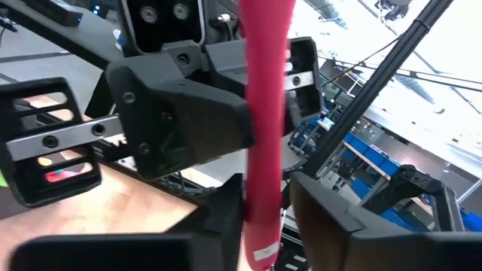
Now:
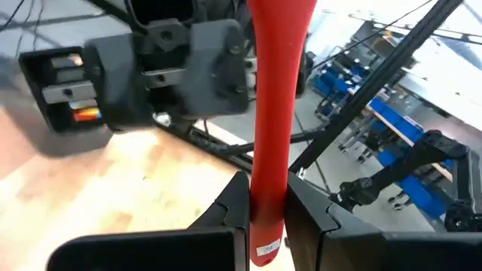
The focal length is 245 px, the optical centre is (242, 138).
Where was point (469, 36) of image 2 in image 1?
[416, 73]
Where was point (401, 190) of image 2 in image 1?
hidden
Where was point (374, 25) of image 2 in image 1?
[336, 63]
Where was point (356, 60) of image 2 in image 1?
[322, 94]
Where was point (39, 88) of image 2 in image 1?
moved
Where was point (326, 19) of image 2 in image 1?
hidden
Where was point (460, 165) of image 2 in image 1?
[438, 200]
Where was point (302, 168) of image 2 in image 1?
[281, 209]
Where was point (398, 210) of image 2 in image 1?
hidden
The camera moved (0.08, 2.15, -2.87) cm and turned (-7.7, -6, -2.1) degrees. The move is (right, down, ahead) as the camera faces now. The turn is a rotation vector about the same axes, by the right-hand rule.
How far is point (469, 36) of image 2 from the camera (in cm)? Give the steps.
Same point in image 1: (416, 73)
Lens distortion: small
Without the rotation = (416, 73) rotated by (7.7, 6, 2.1) degrees = (471, 36)
Disparity in x = 471 − 469 = 2 px, too small to triangulate
Estimated depth ≈ 322.2 cm
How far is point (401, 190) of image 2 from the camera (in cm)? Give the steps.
Same point in image 1: hidden, so can't triangulate
Estimated depth ≈ 407.1 cm
